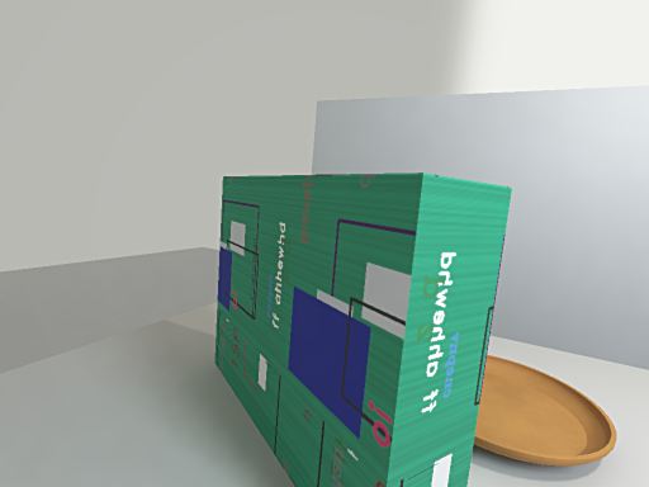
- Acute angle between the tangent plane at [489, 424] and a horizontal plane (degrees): 0
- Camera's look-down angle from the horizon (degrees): 7
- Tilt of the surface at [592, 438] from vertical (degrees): 61
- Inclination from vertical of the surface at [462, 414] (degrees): 0
